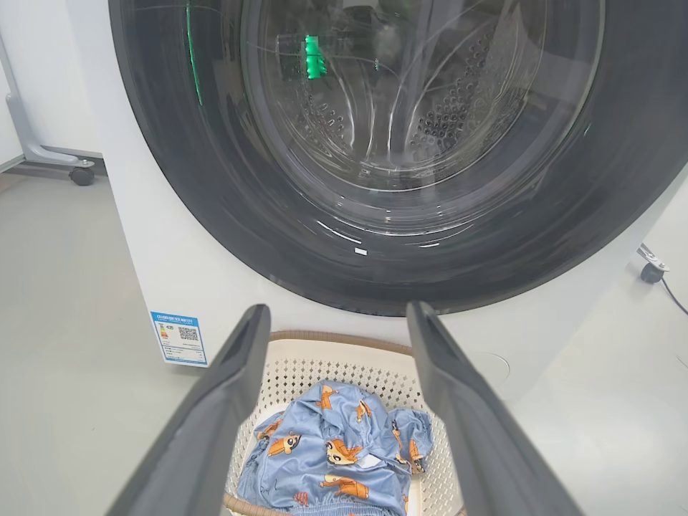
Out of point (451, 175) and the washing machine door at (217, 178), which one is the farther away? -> Point (451, 175) is more distant.
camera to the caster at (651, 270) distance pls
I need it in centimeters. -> 101.4 centimeters or so.
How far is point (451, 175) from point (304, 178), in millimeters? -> Around 164 millimeters.
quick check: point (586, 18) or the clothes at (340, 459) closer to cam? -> That's point (586, 18).
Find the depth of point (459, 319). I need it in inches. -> 18.3 inches, roughly.
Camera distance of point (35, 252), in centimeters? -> Point (35, 252) sits about 75.0 centimeters away.
